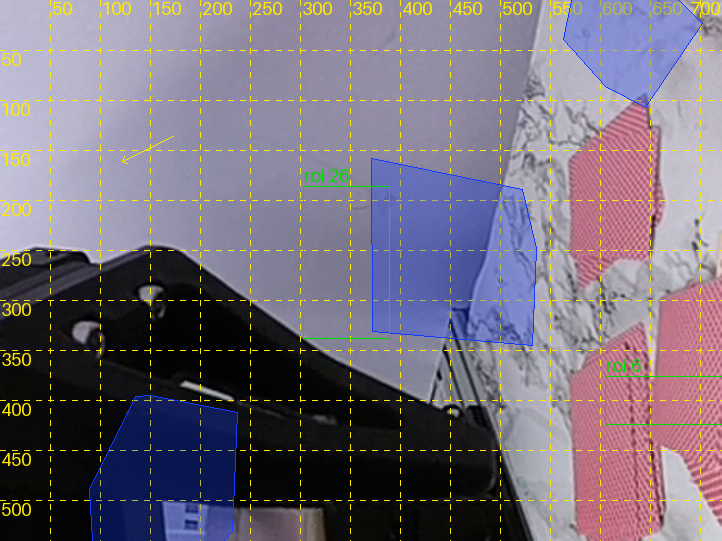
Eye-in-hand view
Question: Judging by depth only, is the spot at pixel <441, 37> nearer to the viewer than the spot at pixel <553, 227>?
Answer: No

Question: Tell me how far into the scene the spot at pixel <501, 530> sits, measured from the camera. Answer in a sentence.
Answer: The camera is 40.6 cm from the spot at pixel <501, 530>.

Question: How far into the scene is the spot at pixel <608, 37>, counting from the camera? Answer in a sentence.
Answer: The spot at pixel <608, 37> sits about 33.8 cm away.

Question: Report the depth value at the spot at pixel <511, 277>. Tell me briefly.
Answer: Approximately 46.7 cm.

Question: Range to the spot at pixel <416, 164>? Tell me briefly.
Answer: Maybe 54.0 cm.

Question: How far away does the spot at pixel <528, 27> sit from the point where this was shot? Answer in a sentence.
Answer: The camera is 48.5 cm from the spot at pixel <528, 27>.

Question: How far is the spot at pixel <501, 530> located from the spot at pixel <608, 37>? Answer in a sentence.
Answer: It's about 31.6 cm.

